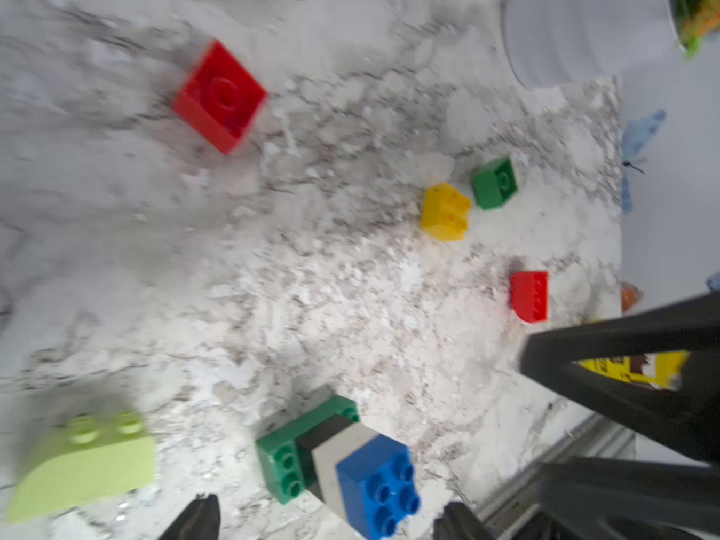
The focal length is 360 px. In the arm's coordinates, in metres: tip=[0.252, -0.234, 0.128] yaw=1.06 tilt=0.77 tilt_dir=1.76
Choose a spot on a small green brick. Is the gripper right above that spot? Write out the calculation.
Small green brick: at (494, 182)
Spot straight below the gripper: (193, 413)
Gap right in the picture ~ 0.236 m
Gap up in the picture ~ 0.149 m
Picture right, in the arm's axes = (cos(yaw), sin(yaw)) = (cos(1.06), sin(1.06)) = (0.489, 0.872)
Picture up, in the arm's axes = (-sin(yaw), cos(yaw)) = (-0.872, 0.489)
Move = gap right * picture right + gap up * picture up = 0.236 * (0.489, 0.872) + 0.149 * (-0.872, 0.489) = (-0.015, 0.279) m
Target = tip + move = (0.252, -0.234) + (-0.015, 0.279) = (0.237, 0.045) m
Length of the move = sqrt((-0.015)**2 + 0.279**2) = 0.279 m
Lined up (within 0.02 m)? 0.279 >= 0.02, so no
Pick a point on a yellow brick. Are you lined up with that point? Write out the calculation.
Yellow brick: at (445, 212)
Spot straight below the gripper: (193, 413)
Gap right in the picture ~ 0.176 m
Gap up in the picture ~ 0.118 m
Picture right, in the arm's axes = (cos(yaw), sin(yaw)) = (cos(1.06), sin(1.06)) = (0.489, 0.872)
Picture up, in the arm's axes = (-sin(yaw), cos(yaw)) = (-0.872, 0.489)
Move = gap right * picture right + gap up * picture up = 0.176 * (0.489, 0.872) + 0.118 * (-0.872, 0.489) = (-0.017, 0.211) m
Target = tip + move = (0.252, -0.234) + (-0.017, 0.211) = (0.235, -0.023) m
Length of the move = sqrt((-0.017)**2 + 0.211**2) = 0.212 m
Lined up (within 0.02 m)? 0.212 >= 0.02, so no
